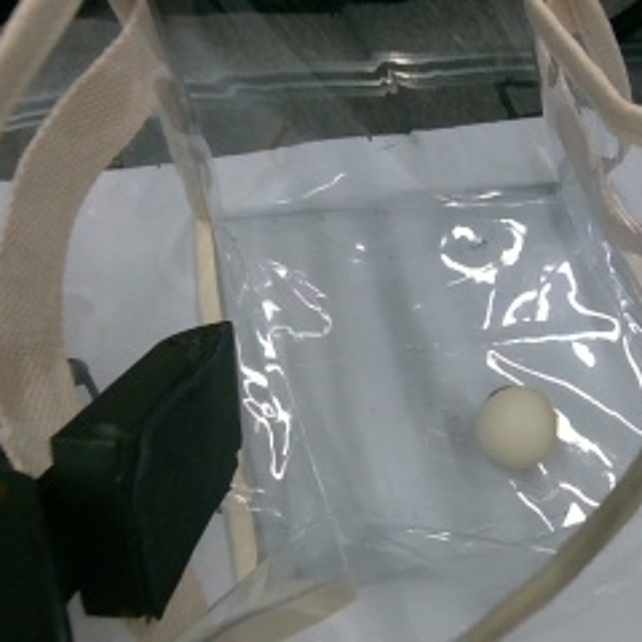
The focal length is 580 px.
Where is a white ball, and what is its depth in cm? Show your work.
Pixel: (517, 413)
Endpoints: (516, 386), (516, 466)
Span in the image = 466 - 386 = 80 px
True span ≈ 3.9 cm
Distance = focal length · true span / span in the image = 580 · 3.9 / 80 = 28.3 cm
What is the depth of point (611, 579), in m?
0.279
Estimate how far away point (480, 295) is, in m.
0.333
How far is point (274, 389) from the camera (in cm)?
29.9
